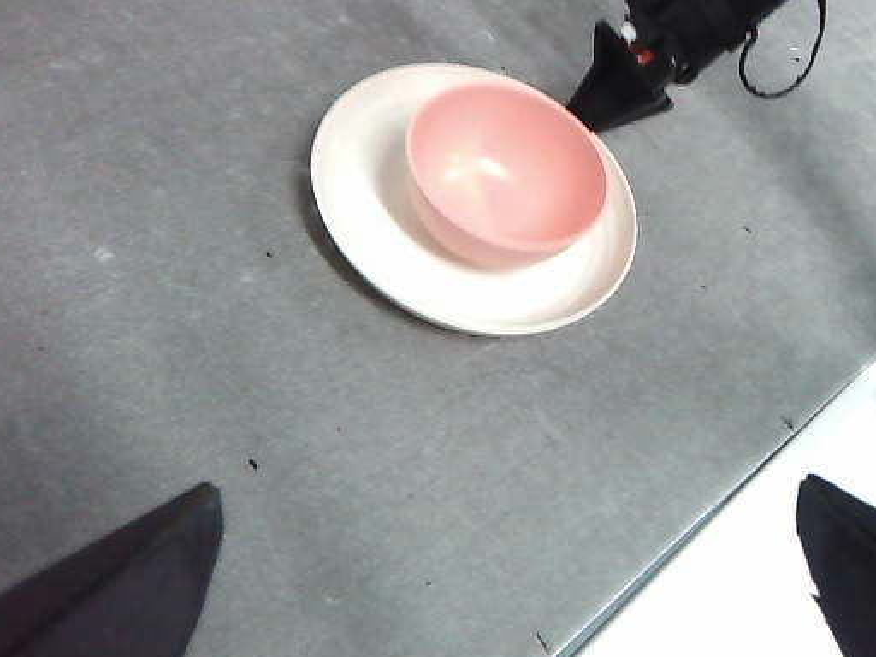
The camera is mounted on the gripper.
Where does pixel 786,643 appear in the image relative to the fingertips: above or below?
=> In the image, pixel 786,643 is below the fingertips.
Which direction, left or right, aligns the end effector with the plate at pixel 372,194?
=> Easy: left.
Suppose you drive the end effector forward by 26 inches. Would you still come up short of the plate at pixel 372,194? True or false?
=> False.
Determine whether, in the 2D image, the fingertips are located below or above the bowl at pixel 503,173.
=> The fingertips appear below the bowl at pixel 503,173 in the 2D image.
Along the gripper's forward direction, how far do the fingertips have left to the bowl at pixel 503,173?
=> Close to 0.395 meters.
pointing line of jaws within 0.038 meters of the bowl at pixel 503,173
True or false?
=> True.
